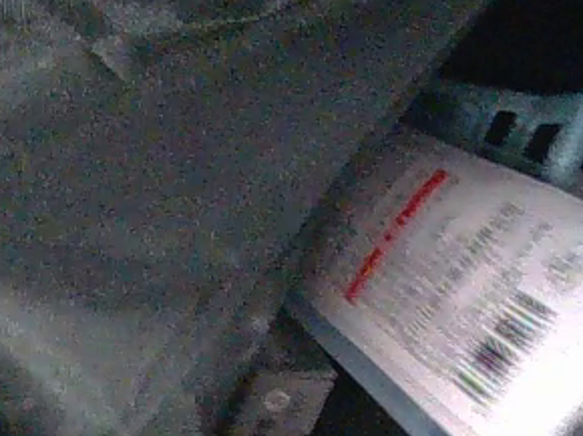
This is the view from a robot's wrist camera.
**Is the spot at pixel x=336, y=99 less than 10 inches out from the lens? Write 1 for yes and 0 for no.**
1

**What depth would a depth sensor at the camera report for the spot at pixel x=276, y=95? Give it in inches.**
6.5

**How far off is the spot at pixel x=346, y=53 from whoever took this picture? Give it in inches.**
6.7

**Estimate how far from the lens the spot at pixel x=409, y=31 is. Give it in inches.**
6.9

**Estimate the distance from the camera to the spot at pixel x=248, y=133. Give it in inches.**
6.5

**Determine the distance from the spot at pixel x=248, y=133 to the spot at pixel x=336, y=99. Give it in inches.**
0.8

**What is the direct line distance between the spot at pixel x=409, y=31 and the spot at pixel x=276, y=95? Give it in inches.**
1.3

